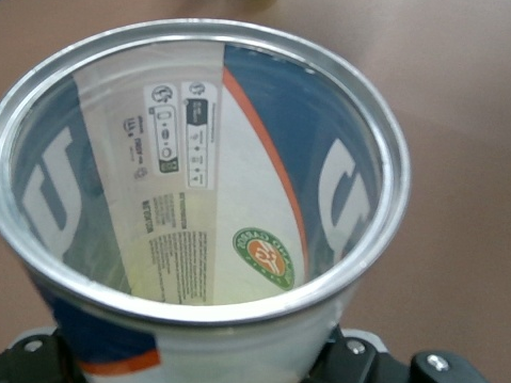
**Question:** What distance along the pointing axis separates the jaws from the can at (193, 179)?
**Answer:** 1.2 centimeters

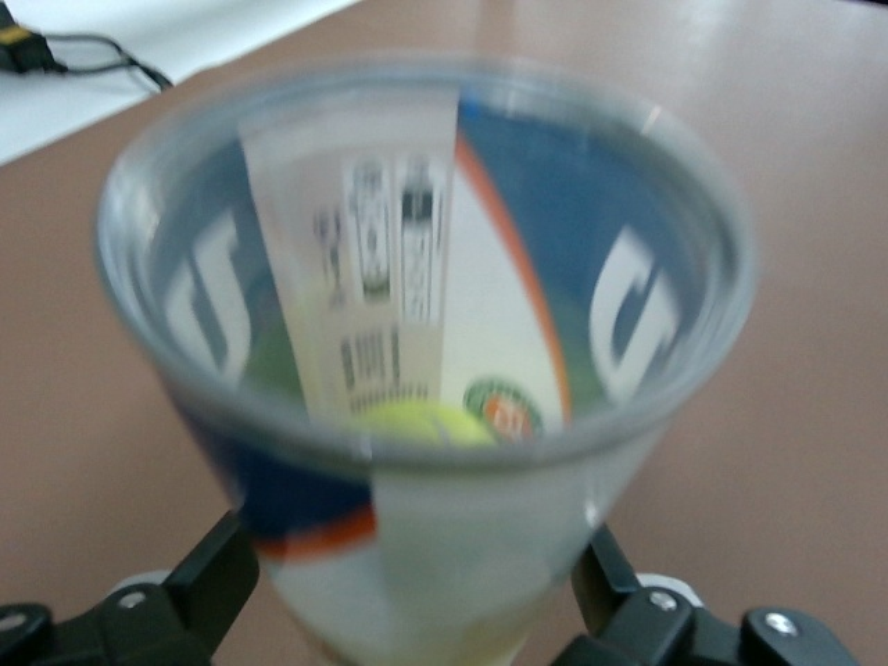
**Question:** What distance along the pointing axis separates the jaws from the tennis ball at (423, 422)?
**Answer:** 5.8 centimeters

